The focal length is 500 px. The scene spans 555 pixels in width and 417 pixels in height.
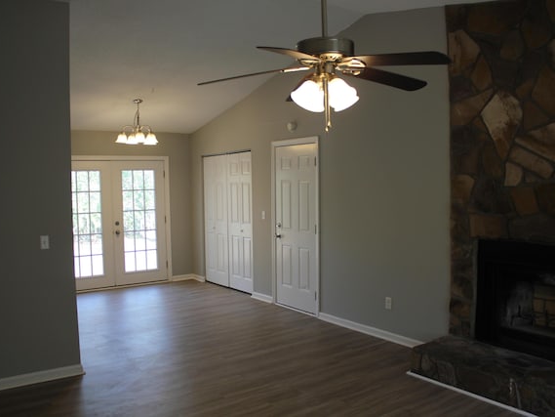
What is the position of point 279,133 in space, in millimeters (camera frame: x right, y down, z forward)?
(24, -946, 6240)

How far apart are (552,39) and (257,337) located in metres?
3.66

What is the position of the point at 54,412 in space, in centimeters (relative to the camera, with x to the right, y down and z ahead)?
(-157, 143, 344)

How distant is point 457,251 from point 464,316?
22.0 inches

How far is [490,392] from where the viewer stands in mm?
3539

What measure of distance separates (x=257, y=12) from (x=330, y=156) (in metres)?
1.75

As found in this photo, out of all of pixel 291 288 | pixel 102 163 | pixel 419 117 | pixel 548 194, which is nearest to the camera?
pixel 548 194

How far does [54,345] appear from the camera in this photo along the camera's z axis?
13.2ft

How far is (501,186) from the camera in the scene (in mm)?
4028

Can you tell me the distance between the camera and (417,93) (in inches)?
180

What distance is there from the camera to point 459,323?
14.2 feet

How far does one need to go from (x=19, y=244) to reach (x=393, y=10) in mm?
3861

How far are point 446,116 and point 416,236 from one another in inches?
44.0

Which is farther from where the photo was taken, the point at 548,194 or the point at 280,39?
the point at 280,39

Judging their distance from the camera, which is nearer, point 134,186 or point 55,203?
point 55,203

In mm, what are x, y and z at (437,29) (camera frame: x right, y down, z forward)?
(1400, -1564, 4373)

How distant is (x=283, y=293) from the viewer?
631 centimetres

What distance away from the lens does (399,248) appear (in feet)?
15.8

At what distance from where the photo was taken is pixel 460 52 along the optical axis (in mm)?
4232

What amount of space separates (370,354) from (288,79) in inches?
131

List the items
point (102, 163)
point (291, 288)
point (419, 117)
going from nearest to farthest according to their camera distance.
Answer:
point (419, 117), point (291, 288), point (102, 163)

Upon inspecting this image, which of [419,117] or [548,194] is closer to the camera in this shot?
[548,194]

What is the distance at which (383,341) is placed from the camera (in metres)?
4.90
